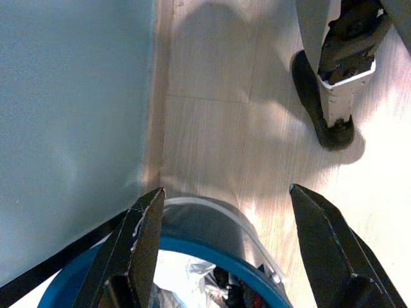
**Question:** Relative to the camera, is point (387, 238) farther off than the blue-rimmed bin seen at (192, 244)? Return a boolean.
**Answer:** True

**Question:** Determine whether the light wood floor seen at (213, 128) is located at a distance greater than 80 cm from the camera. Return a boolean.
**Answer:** False

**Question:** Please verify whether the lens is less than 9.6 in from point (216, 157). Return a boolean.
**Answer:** False

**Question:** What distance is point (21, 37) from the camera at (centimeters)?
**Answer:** From where the picture was taken, point (21, 37) is about 22.2 cm away.

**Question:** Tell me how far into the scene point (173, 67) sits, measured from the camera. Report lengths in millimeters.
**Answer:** Point (173, 67) has a depth from the camera of 552 mm.

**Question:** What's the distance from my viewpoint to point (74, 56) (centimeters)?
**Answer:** The depth of point (74, 56) is 28.6 cm.

